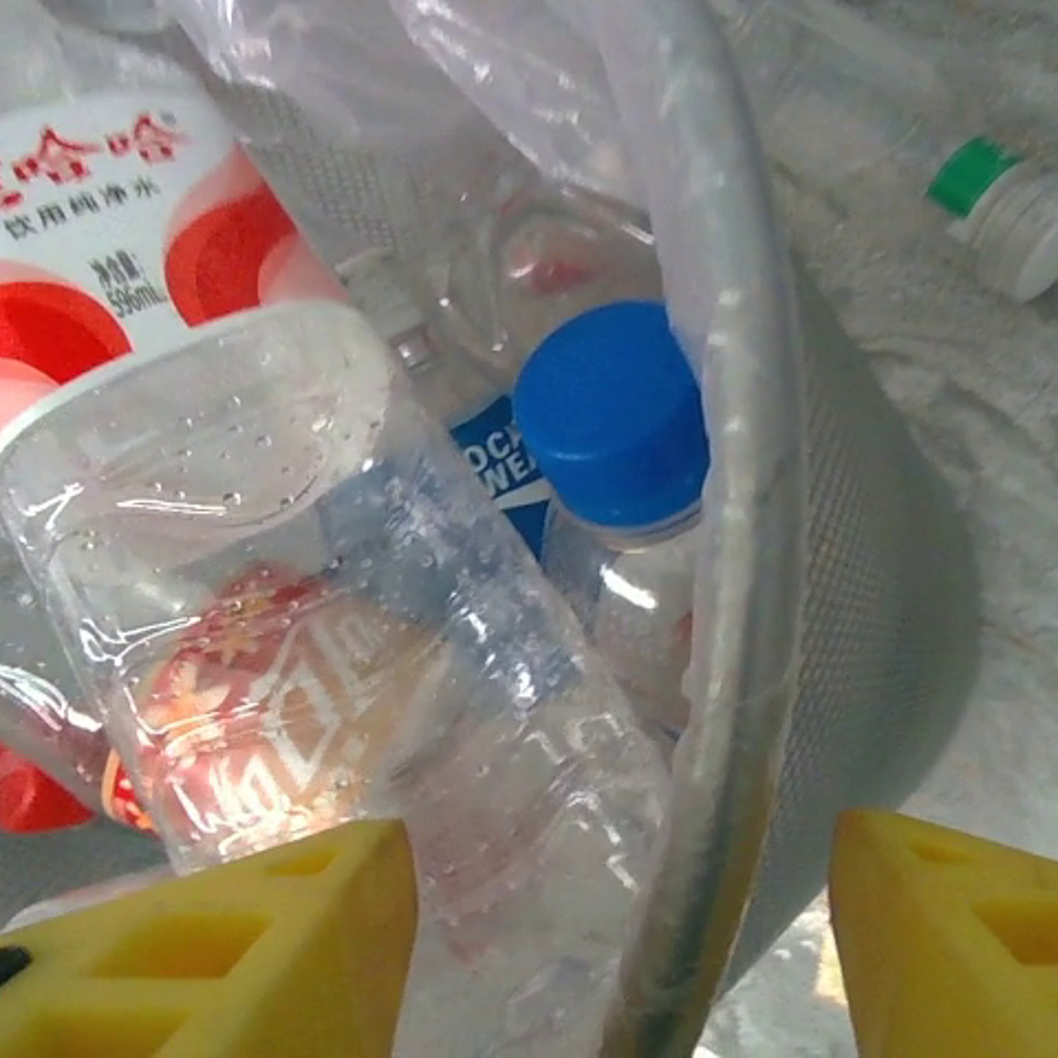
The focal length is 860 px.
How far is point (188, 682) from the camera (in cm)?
11.8
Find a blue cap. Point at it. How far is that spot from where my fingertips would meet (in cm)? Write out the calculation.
Where the fingertips would meet: at (623, 855), depth ≈ 9.3 cm
Blue cap: at (607, 406), depth ≈ 11.9 cm
Ahead = object depth − fingertip depth = 11.9 − 9.3 = 2.6 cm
Right of the fingertips ≈ -0.2 cm
Down from the fingertips ≈ -5.2 cm
Straight-line distance = √(ahead² + right² + down²) = √(2.6² + (-0.2)² + (-5.2)²) = 5.8 cm
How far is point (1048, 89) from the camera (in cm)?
33.3
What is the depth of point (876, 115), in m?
0.37
